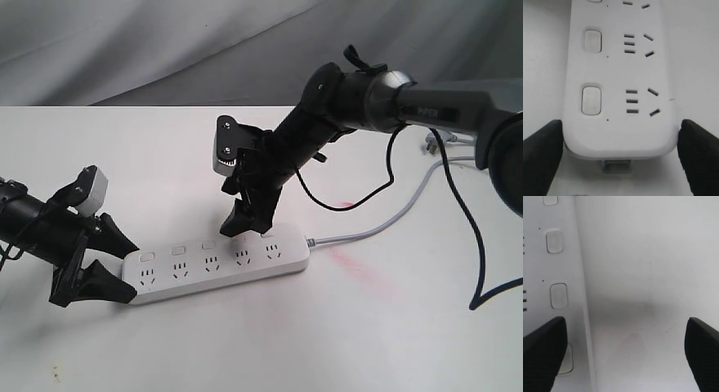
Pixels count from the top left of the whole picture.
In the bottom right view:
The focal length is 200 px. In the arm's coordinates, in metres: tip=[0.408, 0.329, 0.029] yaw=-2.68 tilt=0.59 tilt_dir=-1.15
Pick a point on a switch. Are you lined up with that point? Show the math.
Switch: at (568, 360)
Spot straight below the gripper: (622, 338)
Offset right in the picture ≈ -0.036 m
Offset up in the picture ≈ -0.013 m
Picture right, in the arm's axes = (cos(yaw), sin(yaw)) = (cos(-2.68), sin(-2.68)) = (-0.895, -0.445)
Picture up, in the arm's axes = (-sin(yaw), cos(yaw)) = (0.445, -0.895)
Move = offset right × picture right + offset up × picture up = -0.036 × (-0.895, -0.445) + (-0.013) × (0.445, -0.895) = (0.026, 0.028) m
Goal = tip + move = (0.408, 0.329) + (0.026, 0.028) = (0.434, 0.357) m
Length of the move = √(0.026² + 0.028²) = 0.038 m
Lined up (within 0.02 m)? 0.038 ≥ 0.02, so no
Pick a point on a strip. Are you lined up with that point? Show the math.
Strip: at (534, 269)
Spot straight below the gripper: (622, 338)
Offset right in the picture ≈ -0.065 m
Offset up in the picture ≈ 0.047 m
Picture right, in the arm's axes = (cos(yaw), sin(yaw)) = (cos(-2.68), sin(-2.68)) = (-0.895, -0.445)
Picture up, in the arm's axes = (-sin(yaw), cos(yaw)) = (0.445, -0.895)
Move = offset right × picture right + offset up × picture up = -0.065 × (-0.895, -0.445) + 0.047 × (0.445, -0.895) = (0.079, -0.013) m
Goal = tip + move = (0.408, 0.329) + (0.079, -0.013) = (0.487, 0.316) m
Length of the move = √(0.079² + (-0.013)²) = 0.080 m
Lined up (within 0.02 m)? 0.080 ≥ 0.02, so no
